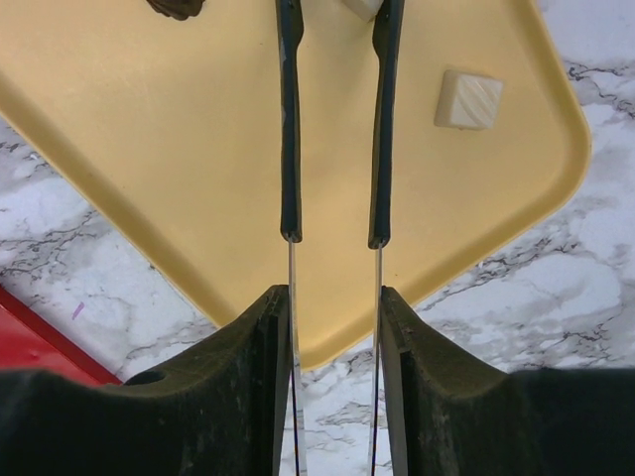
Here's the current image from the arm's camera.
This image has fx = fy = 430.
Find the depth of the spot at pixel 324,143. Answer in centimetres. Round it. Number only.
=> 22
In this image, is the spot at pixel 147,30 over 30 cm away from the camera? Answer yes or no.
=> No
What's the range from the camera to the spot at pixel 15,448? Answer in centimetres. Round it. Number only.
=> 3
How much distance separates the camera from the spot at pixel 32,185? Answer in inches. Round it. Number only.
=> 9
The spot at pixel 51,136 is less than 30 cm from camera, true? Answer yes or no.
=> Yes
